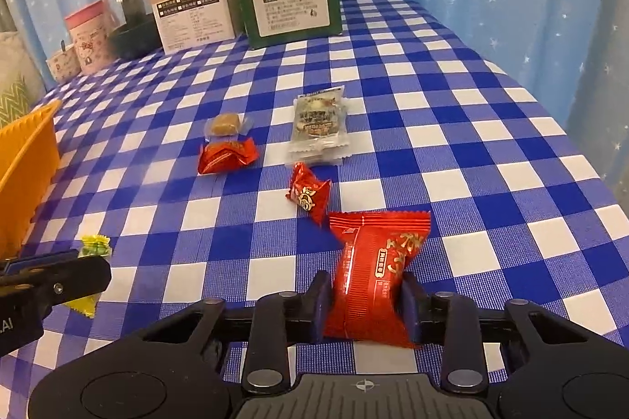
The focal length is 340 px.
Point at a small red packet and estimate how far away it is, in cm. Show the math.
Position in the image: (381, 241)
Opposite edges: (374, 340), (380, 211)
Size in pixels = sqrt((380 - 374)^2 + (340 - 211)^2) = 129 px
Actual size: about 5.6 cm
Distance = focal length * actual size / size in pixels = 340 * 5.6 / 129 = 14.8 cm
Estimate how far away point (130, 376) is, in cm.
4.8
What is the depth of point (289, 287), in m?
0.18
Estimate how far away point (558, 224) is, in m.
0.19
